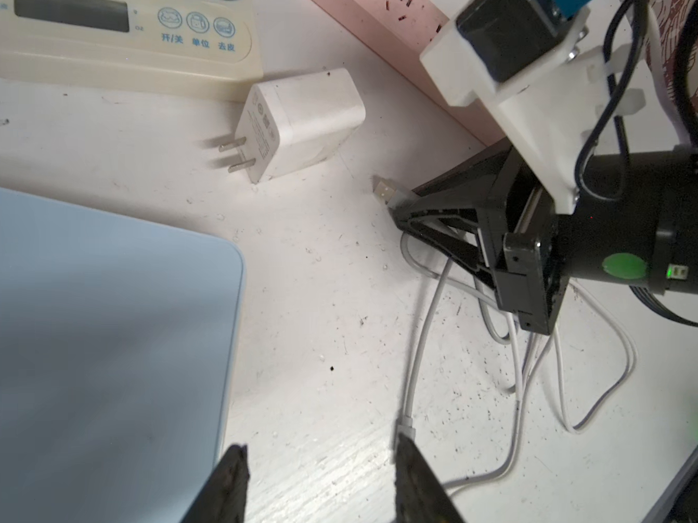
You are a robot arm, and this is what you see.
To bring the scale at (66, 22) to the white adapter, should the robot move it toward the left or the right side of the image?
right
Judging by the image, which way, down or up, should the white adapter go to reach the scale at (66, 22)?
up
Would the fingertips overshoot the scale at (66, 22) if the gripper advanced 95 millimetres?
No.
